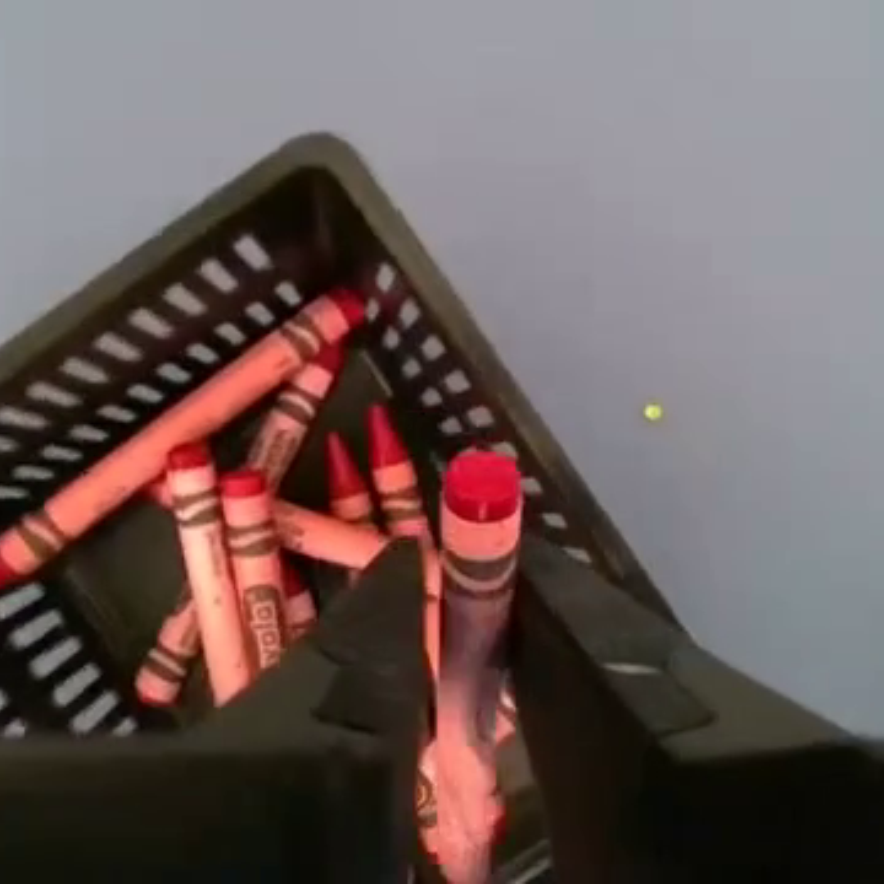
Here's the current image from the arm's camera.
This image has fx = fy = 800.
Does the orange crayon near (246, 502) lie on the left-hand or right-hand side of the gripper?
left

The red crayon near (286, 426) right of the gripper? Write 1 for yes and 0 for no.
0

